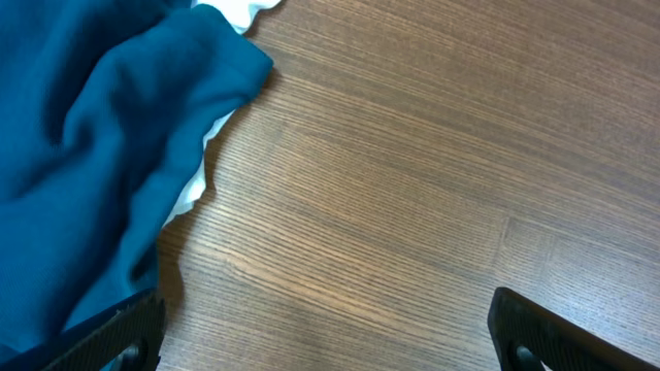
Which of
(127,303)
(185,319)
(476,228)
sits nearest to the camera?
(127,303)

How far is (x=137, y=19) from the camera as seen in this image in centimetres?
17.5

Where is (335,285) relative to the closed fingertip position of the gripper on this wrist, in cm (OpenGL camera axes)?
(0.4, -2.8, -11.2)

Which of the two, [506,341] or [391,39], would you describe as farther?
[391,39]

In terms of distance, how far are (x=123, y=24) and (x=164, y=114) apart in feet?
0.158

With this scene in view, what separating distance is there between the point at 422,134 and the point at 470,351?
14.4 cm

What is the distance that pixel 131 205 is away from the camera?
180 millimetres

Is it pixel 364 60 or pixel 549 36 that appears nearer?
pixel 364 60

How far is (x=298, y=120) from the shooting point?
21.8 cm

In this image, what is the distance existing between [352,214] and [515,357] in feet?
0.449

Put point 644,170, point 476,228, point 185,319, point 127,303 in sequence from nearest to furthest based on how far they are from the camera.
point 127,303
point 185,319
point 476,228
point 644,170

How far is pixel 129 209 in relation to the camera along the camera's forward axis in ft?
0.589

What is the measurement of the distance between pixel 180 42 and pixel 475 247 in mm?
218

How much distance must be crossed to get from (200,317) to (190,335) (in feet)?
0.036

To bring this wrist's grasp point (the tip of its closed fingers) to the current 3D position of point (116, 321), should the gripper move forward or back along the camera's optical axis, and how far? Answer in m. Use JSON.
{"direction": "back", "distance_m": 0.021}

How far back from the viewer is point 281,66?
8.70 inches

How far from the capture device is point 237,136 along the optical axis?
21.1cm

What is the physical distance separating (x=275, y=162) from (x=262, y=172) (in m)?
0.011

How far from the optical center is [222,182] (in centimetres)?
20.7

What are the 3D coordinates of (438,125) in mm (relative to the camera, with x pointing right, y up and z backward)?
(74, 42, -230)

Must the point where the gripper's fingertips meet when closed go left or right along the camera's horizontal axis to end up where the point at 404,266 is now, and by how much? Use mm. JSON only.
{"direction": "right", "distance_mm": 48}

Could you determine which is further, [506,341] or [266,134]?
[266,134]

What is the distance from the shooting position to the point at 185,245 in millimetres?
199

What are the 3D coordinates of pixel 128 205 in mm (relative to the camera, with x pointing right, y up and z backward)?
(-109, -10, -179)

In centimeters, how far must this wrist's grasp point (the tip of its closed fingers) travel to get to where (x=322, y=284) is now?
11.4

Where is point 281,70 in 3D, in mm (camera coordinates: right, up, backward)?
(-33, 77, -221)

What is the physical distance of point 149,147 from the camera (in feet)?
0.609
